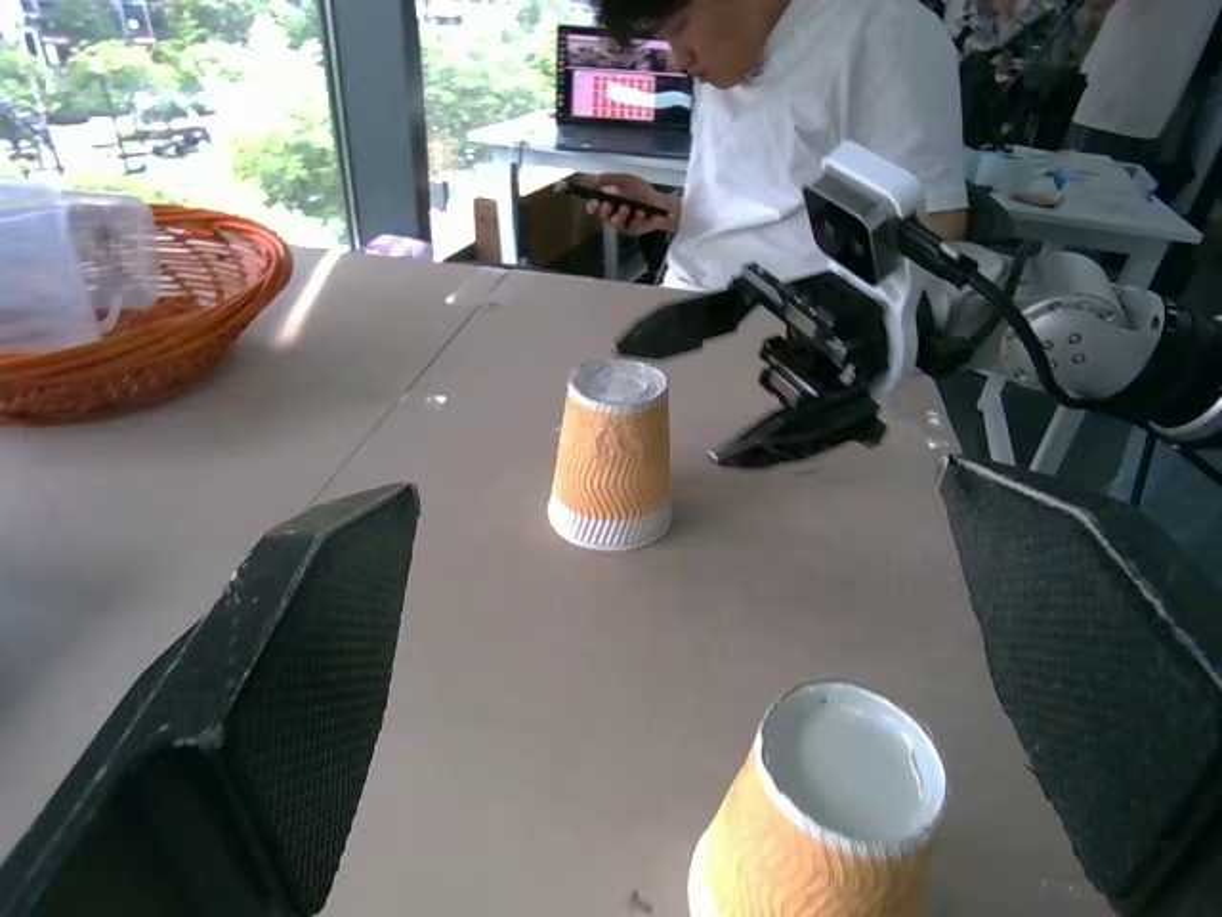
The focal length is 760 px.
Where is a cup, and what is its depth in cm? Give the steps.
Pixel: (829, 816)
Edge pixels: (726, 799), (946, 799)
Size in pixels = 946 - 726 = 220 px
True size ≈ 5.9 cm
Depth = focal length × true size / size in pixels = 760 × 5.9 / 220 = 20.4 cm
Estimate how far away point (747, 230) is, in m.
1.02
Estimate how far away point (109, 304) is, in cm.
47.5
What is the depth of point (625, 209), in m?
1.04
